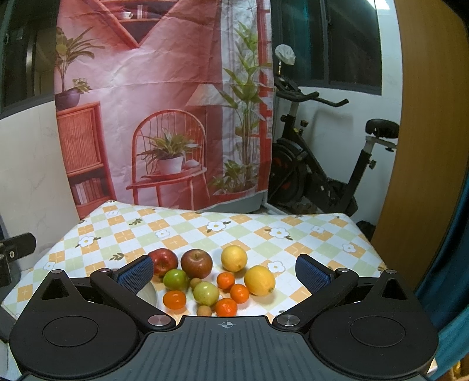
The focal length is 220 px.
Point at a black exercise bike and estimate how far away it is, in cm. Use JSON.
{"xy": [297, 175], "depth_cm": 143.9}
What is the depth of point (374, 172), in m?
1.20
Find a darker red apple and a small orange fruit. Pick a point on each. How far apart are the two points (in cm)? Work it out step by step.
Darker red apple: pixel (196, 261), depth ≈ 42.5 cm
Small orange fruit: pixel (225, 279), depth ≈ 41.1 cm
Gap across the image ≈ 6.7 cm
Depth gap = 42.5 - 41.1 = 1.4 cm
Total distance = sqrt(gap across the image^2 + depth gap^2) = sqrt(6.7^2 + 1.4^2) = 6.8 cm
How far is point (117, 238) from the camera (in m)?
0.57
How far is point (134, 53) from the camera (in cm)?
75.8
